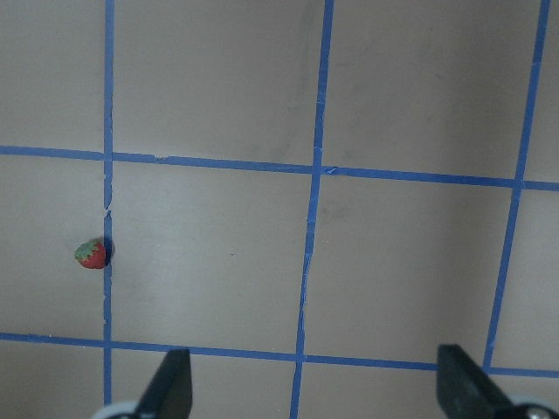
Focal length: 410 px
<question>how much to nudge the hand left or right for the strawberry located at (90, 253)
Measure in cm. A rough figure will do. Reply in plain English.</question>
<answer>With respect to the gripper tips, the lateral displacement of the strawberry located at (90, 253) is 23 cm left.</answer>
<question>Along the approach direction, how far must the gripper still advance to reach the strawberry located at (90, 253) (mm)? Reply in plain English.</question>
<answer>In the gripper's forward direction, the gap from the tips to the strawberry located at (90, 253) measures 301 mm.</answer>
